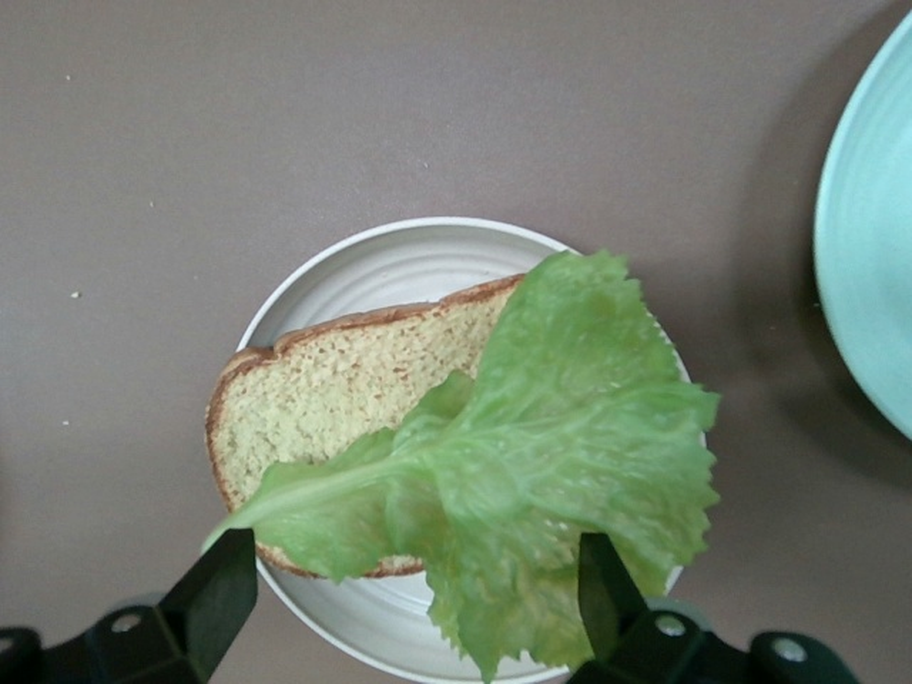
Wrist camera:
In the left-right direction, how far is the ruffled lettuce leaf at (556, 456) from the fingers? 3.7 cm right
